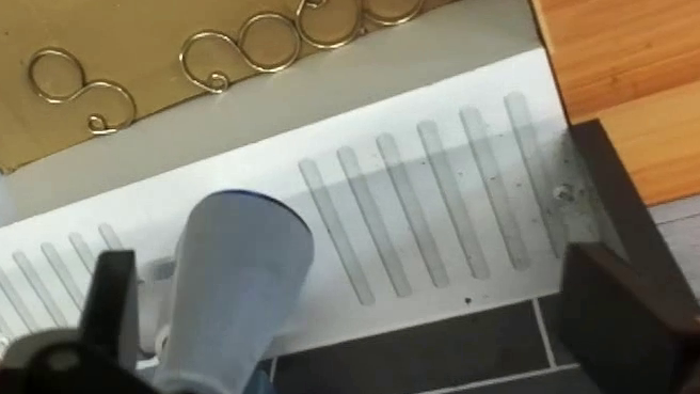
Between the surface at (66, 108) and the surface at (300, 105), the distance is 7 inches.
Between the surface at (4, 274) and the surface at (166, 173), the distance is 5 inches.
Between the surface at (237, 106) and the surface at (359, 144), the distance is 4 inches.
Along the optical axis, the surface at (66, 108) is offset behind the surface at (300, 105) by 3 inches.
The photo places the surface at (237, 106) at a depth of 16 inches.
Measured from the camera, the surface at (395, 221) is 14 inches away.
